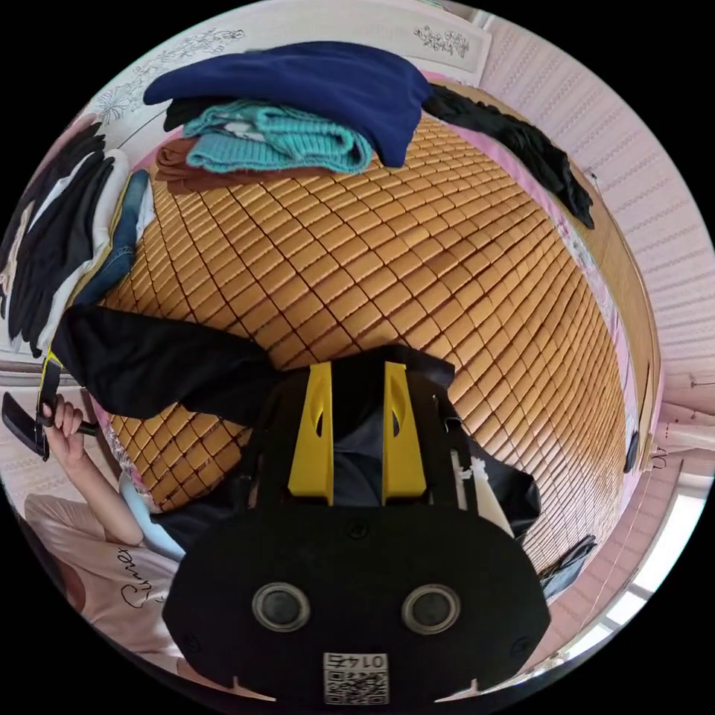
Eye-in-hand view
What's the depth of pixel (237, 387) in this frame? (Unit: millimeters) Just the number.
198
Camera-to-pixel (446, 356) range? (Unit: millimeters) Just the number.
231
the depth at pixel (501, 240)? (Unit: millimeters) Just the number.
250
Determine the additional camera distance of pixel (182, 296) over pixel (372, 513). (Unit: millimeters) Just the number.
160
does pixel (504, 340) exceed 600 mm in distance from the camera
no
